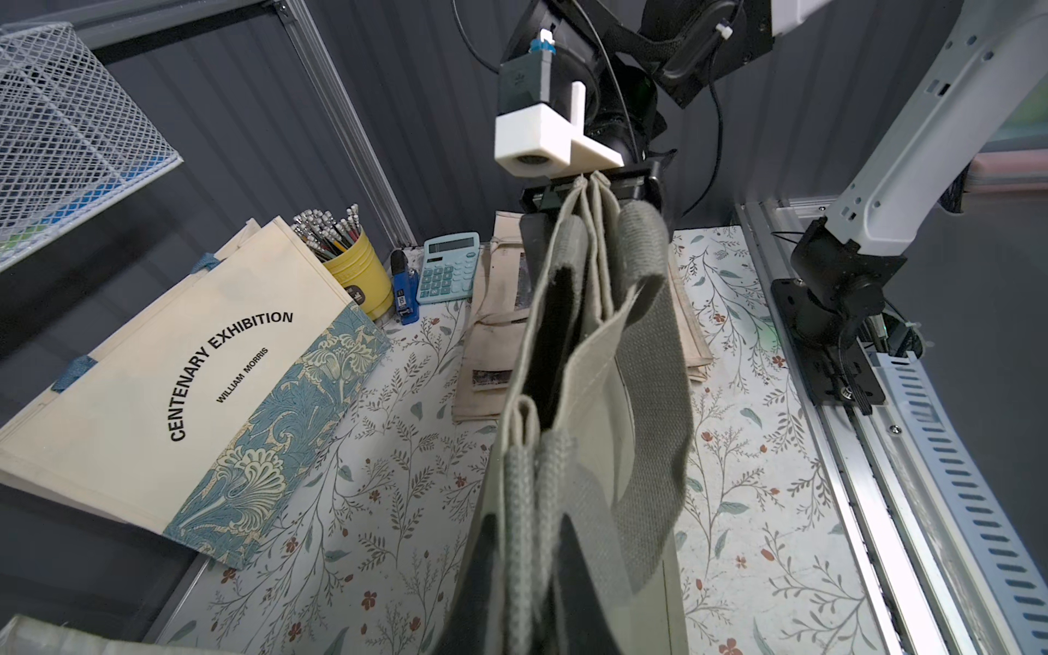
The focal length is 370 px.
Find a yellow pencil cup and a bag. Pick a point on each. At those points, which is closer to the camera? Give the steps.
Yellow pencil cup: pixel (358, 271), depth ~ 59.4 cm
Bag: pixel (176, 442), depth ~ 40.8 cm
Compare the depths: 40.8 < 59.4
Closer to the camera: bag
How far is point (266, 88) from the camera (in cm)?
57.3
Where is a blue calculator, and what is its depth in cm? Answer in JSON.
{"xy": [453, 253], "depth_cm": 73.7}
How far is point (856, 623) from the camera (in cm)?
30.7
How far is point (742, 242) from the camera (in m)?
0.631
